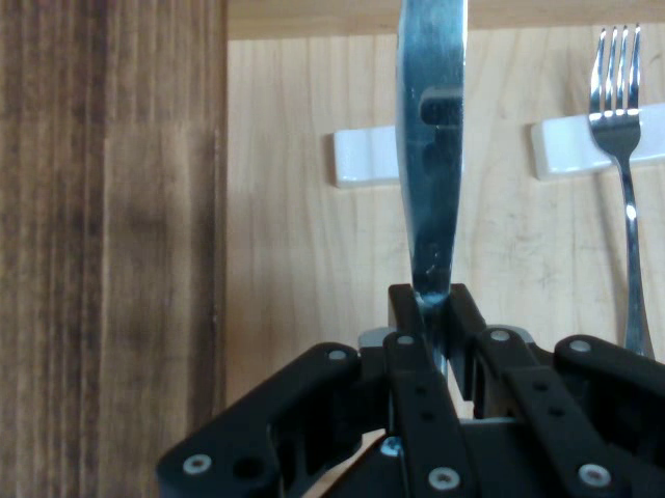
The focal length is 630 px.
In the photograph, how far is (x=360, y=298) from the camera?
1.196 ft

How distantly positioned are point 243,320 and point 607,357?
25.4cm

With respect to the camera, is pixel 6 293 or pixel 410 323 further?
pixel 6 293

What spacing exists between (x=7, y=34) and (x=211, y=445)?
0.817 ft

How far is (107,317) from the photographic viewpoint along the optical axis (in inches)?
10.44

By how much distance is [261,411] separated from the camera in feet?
0.40

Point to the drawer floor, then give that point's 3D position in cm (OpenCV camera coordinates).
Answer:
(292,259), at (-2.4, 0.7, 37.0)

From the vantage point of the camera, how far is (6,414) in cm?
26.6

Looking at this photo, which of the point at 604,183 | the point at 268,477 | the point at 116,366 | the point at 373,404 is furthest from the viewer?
the point at 604,183

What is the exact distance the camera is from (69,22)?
0.28 metres

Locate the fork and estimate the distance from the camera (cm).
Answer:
(621, 123), 34.0 cm

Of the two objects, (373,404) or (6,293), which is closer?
(373,404)

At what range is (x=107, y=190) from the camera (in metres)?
0.27

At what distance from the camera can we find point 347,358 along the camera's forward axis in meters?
0.14

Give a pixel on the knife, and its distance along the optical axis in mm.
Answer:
(430, 156), 162 mm

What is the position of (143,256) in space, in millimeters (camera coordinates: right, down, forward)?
(-80, 4, 266)

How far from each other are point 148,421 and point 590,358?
183 mm

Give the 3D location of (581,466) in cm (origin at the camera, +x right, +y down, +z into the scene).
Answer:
(3.7, 3.3, 9.5)

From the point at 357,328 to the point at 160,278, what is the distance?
13.5cm

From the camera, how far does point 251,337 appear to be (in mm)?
367
